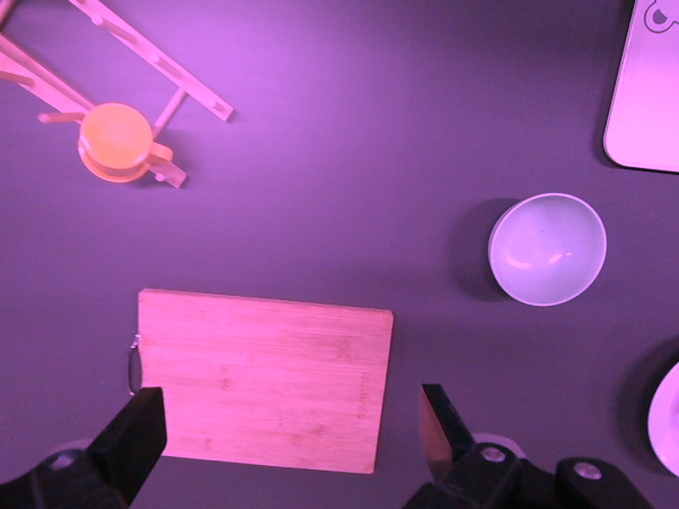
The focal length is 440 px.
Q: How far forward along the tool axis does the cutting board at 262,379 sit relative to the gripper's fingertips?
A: 40.4 cm
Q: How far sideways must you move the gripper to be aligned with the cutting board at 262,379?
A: 6.9 cm to the left
